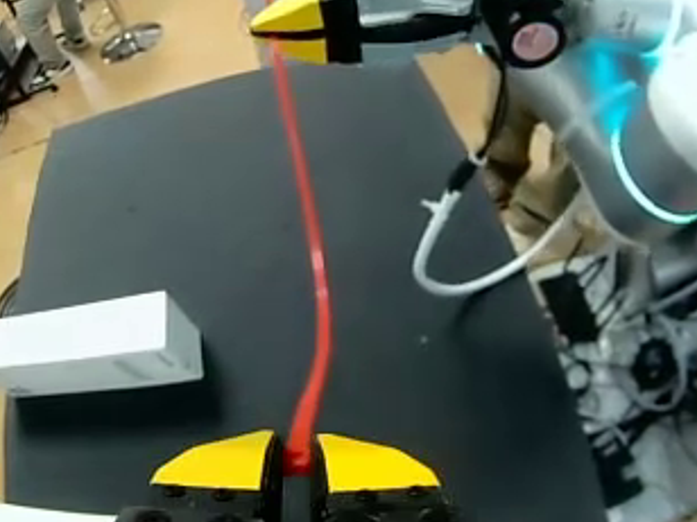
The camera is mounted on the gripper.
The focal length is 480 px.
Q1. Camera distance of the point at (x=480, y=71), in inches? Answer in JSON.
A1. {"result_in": 74.5}

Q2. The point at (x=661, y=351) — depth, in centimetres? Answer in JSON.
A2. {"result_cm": 105.8}

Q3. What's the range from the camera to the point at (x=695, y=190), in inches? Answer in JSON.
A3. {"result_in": 10.3}

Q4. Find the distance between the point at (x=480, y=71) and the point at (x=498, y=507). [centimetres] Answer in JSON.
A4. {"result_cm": 185.4}

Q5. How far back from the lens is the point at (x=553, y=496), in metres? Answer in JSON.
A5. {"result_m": 0.426}

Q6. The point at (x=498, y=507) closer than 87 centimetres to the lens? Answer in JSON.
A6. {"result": true}

